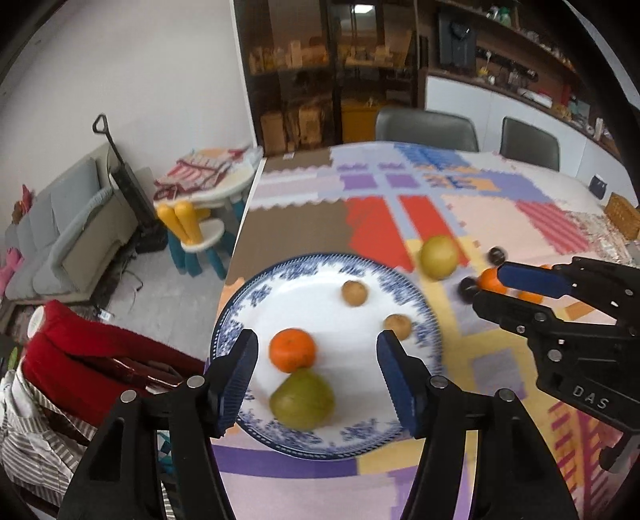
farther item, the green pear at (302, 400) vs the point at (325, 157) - the point at (325, 157)
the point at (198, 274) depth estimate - 1.330 m
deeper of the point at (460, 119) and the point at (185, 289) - the point at (185, 289)
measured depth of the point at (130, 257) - 1.530 m
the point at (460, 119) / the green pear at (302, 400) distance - 0.846 m
